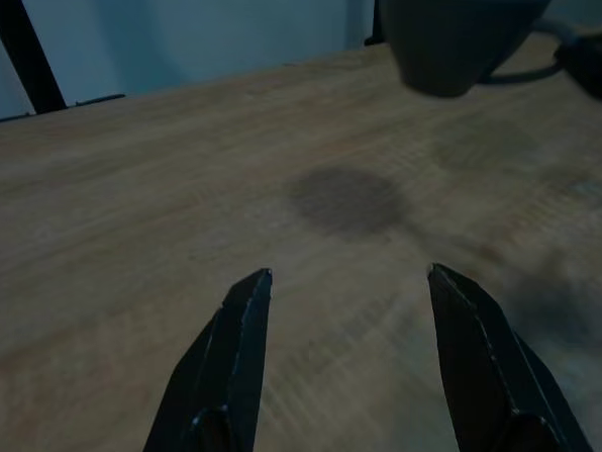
The estimated depth of the spot at pixel (102, 190) from the camera is 36.4 cm.
Depth comparison of the spot at pixel (289, 152) and the spot at pixel (442, 335): the farther is the spot at pixel (289, 152).
Straight-line distance, the spot at pixel (295, 348) to the spot at pixel (15, 163): 32.7 cm.
Judging by eye, the spot at pixel (520, 152) is 41.8 cm from the camera.
Judging by eye, the spot at pixel (295, 348) is 24.3 cm from the camera.
Between the spot at pixel (289, 152) and the spot at pixel (102, 190), the distance is 17.7 cm.
The spot at pixel (77, 167) appears at a camera distance of 39.0 cm.
